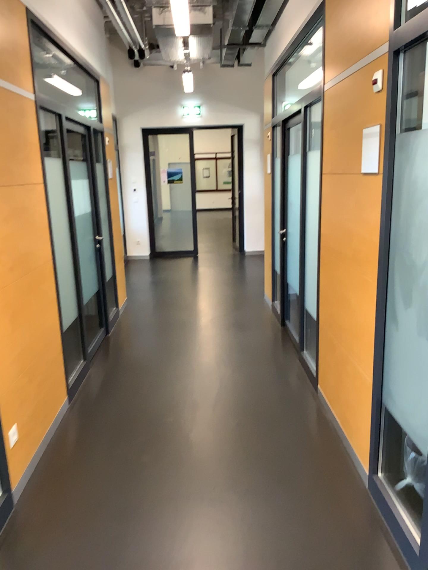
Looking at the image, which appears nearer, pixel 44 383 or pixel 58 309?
pixel 44 383

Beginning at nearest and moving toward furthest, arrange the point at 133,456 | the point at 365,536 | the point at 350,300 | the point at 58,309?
1. the point at 365,536
2. the point at 350,300
3. the point at 133,456
4. the point at 58,309

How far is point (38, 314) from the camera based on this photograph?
9.25 ft

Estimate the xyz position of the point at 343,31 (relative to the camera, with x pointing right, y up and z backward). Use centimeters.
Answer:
(70, 133, -255)

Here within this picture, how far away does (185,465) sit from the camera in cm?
267

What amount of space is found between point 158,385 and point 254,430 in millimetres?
983

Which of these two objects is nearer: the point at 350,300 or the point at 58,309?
the point at 350,300

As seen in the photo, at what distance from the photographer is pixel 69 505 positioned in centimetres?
238

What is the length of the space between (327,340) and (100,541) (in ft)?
5.75

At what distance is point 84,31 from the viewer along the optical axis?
14.3 ft

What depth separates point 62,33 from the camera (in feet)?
12.1

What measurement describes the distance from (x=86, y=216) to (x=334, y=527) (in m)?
3.39

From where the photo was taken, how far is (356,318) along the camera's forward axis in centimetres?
247

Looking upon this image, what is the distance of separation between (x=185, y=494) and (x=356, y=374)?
1085 millimetres

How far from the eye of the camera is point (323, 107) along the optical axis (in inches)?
116

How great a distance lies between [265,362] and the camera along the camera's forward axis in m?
4.05

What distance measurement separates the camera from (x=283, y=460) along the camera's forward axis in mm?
2682

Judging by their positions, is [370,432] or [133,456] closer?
[370,432]

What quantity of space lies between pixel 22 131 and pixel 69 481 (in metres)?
1.91

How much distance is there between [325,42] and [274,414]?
2.39 meters

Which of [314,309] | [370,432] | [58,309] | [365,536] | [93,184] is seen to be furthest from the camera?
[93,184]

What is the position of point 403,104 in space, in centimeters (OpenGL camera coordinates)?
(79, 72, -196)

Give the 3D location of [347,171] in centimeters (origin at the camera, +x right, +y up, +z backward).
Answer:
(72, 57, -253)
